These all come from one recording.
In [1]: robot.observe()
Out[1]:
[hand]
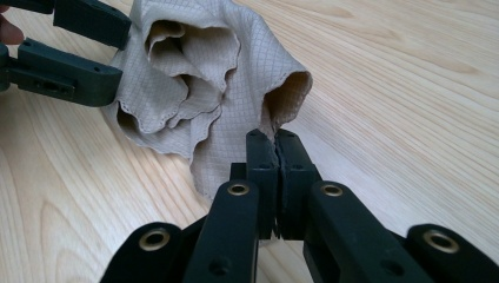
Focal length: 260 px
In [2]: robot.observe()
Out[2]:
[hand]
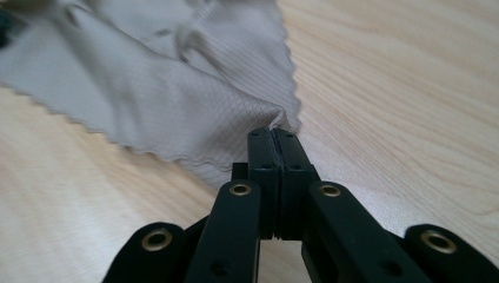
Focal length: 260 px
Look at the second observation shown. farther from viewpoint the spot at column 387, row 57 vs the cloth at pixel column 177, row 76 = the spot at column 387, row 57
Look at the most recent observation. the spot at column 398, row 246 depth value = 51 mm
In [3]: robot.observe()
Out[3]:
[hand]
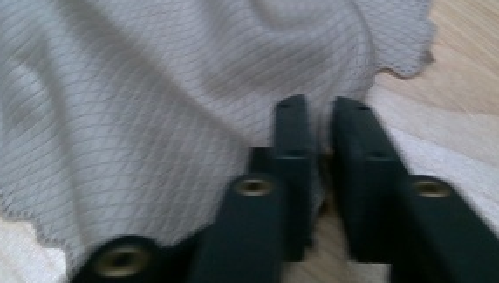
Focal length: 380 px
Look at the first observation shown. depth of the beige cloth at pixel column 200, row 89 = 122 mm
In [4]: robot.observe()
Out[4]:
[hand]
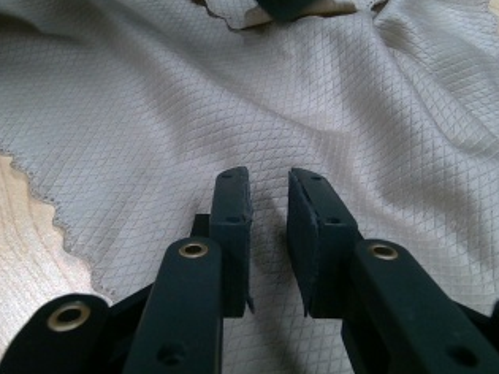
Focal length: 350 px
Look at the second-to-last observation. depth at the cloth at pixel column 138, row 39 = 114 mm
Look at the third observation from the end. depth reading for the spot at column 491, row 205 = 121 mm
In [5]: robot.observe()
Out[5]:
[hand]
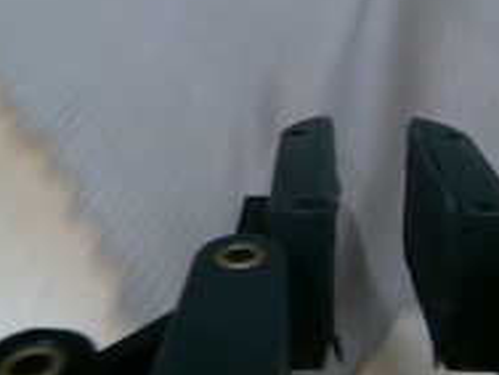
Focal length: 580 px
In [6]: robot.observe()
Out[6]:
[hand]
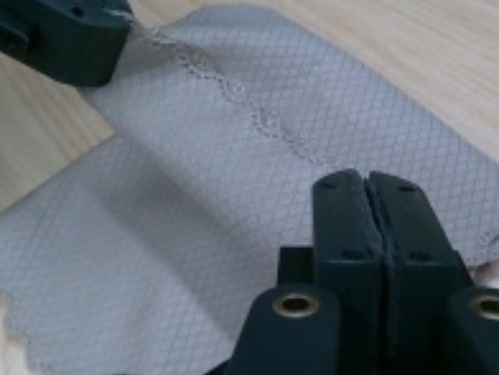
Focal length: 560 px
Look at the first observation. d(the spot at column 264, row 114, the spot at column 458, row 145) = 99 mm
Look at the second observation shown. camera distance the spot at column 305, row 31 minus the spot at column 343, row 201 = 105 mm
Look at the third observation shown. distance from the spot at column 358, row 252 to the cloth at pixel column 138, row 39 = 85 mm
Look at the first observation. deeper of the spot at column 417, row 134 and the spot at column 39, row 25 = the spot at column 39, row 25
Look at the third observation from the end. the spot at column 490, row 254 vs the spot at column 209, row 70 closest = the spot at column 490, row 254
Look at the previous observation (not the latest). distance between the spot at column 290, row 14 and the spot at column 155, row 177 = 62 mm
